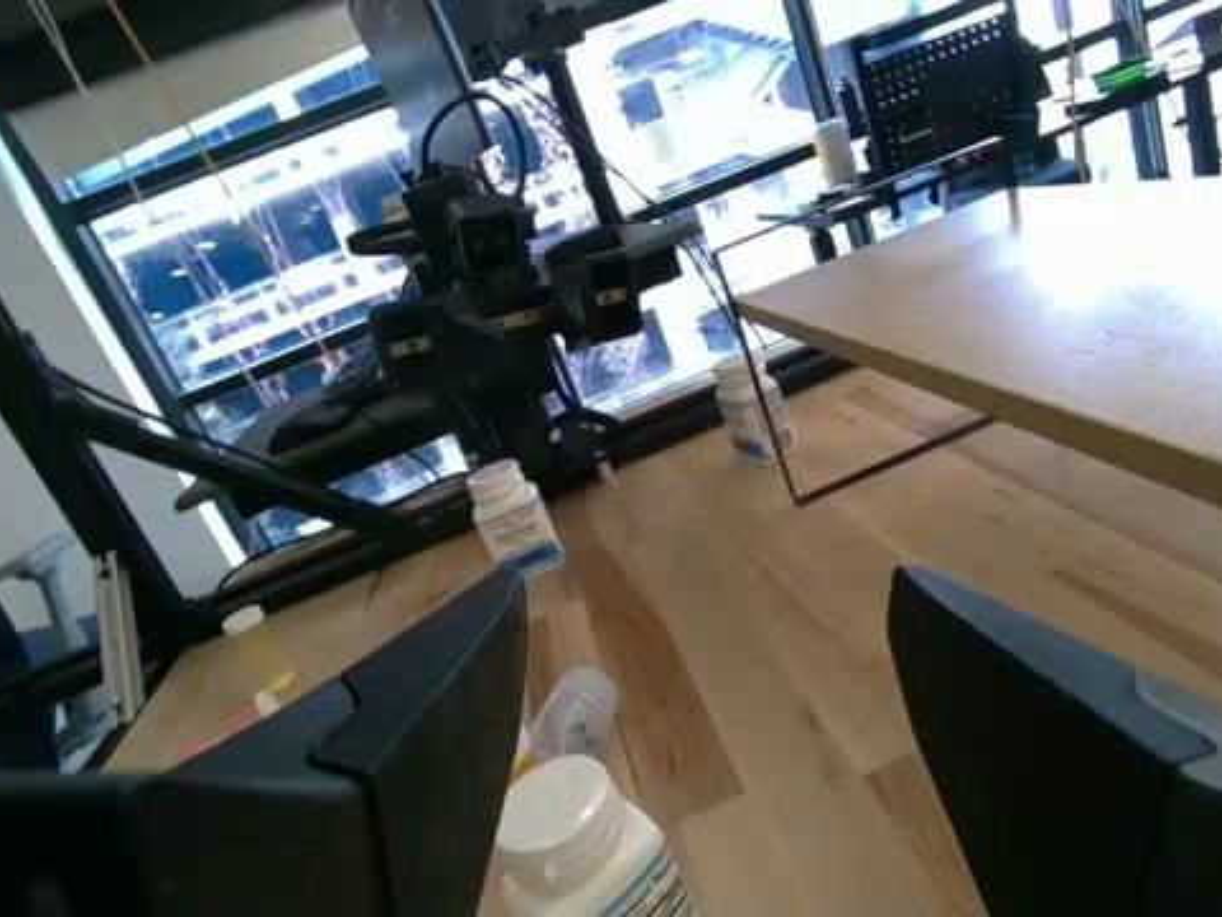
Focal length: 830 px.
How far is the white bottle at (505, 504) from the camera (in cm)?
61.6
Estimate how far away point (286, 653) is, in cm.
64.5
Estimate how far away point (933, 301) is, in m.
0.367
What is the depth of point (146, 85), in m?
2.420
